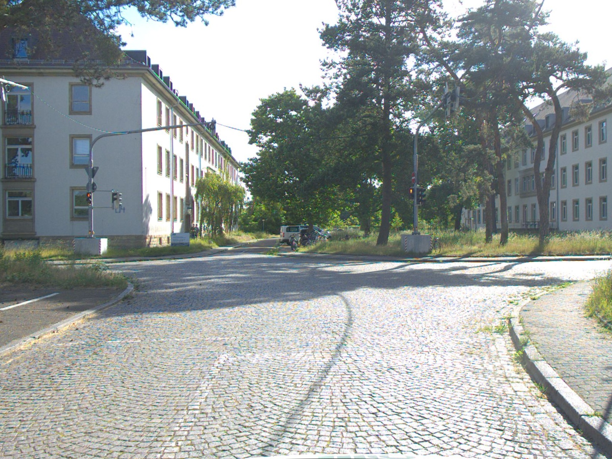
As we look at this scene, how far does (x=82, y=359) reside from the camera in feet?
25.5

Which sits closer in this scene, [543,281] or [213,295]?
[213,295]

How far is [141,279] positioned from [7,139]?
95.2 feet

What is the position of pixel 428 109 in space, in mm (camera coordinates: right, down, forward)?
(6525, -6050, 32473)

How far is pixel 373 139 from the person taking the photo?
37251 mm

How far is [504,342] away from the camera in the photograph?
8.58 m

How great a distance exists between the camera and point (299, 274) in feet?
67.7

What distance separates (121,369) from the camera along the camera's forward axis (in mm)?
7021

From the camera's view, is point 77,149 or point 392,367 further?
point 77,149

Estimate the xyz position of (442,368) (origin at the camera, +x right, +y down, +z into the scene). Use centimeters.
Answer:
(154, 150, 691)

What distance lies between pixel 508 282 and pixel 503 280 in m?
0.51

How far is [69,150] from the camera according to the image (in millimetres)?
43487

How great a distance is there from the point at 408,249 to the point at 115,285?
63.8 feet

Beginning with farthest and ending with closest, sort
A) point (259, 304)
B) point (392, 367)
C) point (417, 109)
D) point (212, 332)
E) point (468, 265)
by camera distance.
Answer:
point (417, 109), point (468, 265), point (259, 304), point (212, 332), point (392, 367)

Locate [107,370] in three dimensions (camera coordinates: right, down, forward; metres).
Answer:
(-2.22, 1.50, 7.02)

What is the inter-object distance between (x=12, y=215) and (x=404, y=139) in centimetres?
2867

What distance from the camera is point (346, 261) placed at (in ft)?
93.0

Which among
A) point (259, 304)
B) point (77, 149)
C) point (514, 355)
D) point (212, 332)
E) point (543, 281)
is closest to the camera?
point (514, 355)

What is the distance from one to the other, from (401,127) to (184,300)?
26410mm

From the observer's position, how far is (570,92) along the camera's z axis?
3001cm

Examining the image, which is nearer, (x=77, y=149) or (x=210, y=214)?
(x=77, y=149)

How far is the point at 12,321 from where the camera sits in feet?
35.8

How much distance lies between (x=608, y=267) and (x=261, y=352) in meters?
7.18
